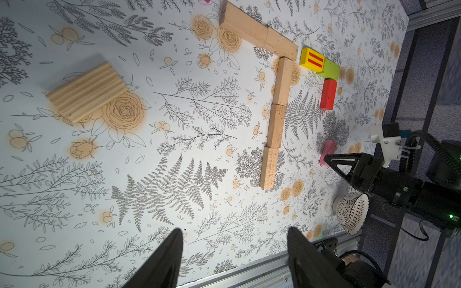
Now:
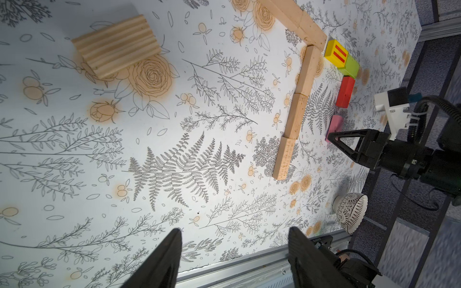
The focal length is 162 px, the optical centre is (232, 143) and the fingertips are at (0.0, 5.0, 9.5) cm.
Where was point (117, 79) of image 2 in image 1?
[92, 119]
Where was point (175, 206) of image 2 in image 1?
[161, 226]
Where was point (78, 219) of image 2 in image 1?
[68, 247]
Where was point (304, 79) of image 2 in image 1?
[279, 90]
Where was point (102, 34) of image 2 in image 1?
[72, 85]
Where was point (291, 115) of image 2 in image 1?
[271, 125]
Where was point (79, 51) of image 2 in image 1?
[53, 103]
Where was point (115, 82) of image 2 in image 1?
[90, 122]
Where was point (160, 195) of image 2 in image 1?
[145, 217]
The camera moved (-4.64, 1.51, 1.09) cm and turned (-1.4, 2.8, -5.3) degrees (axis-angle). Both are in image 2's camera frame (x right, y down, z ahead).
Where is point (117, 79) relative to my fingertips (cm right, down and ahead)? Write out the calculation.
Match in image 1: (92, 119)
Lens distortion: small
Without the rotation = (92, 119) rotated by (1.4, -2.8, 5.3) degrees = (80, 100)
Shift in x = 80 − 117 = -37 px
Pixels from centre = 80 − 232 = -152 px
Depth = (focal length × move right − pixels from centre × move ahead) ÷ shift = (162 × (-4.64) − (-152) × 1.09) ÷ (-37) = (-751.68 − (-165.68)) ÷ (-37) = -586 ÷ (-37) = 15.8 cm
Right of the camera ≈ -11.3 cm
Down from the camera ≈ -5.8 cm
Offset = (right, down, depth) − fingertips = (-11.3, -5.8, 15.8) − (0.0, 5.0, 9.5) = (-11.3, -10.8, 6.3) cm
Would closing now pinch that exact spot? no
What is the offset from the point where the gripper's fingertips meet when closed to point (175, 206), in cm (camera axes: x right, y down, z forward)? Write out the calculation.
Match in image 1: (161, 226)
Lens distortion: small
Without the rotation = (161, 226) rotated by (1.4, -2.8, 5.3) degrees = (145, 216)
Shift in x = 145 − 175 = -30 px
Pixels from centre = 145 − 232 = -87 px
Depth = (focal length × move right − pixels from centre × move ahead) ÷ shift = (162 × (-4.64) − (-87) × 1.09) ÷ (-30) = (-751.68 − (-94.83)) ÷ (-30) = -656.85 ÷ (-30) = 21.9 cm
Right of the camera ≈ -7.8 cm
Down from the camera ≈ 8.1 cm
Offset = (right, down, depth) − fingertips = (-7.8, 8.1, 21.9) − (0.0, 5.0, 9.5) = (-7.8, 3.1, 12.4) cm
Would closing now pinch that exact spot? no
